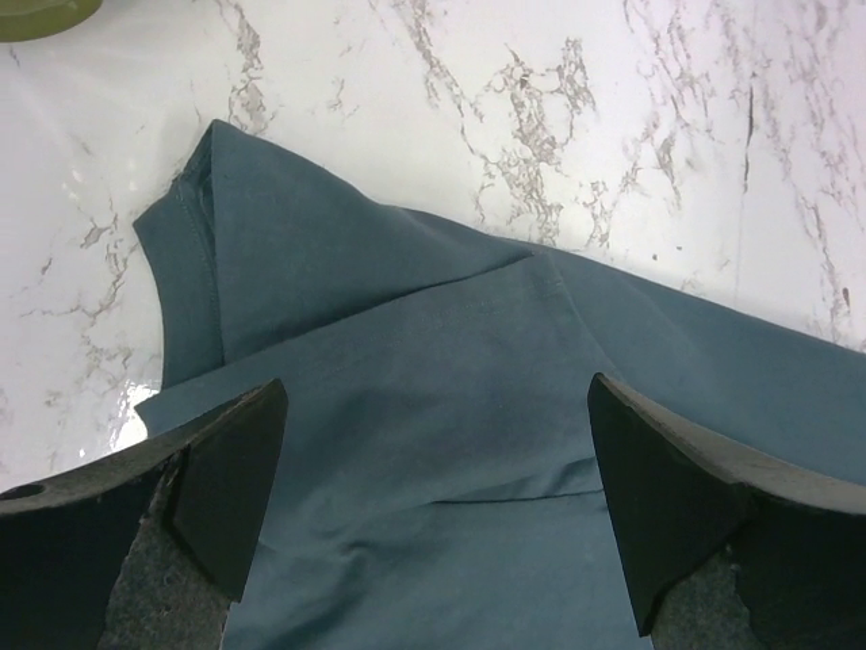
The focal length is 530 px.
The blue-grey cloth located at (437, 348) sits 4.1 inches from the gripper's fingertips.
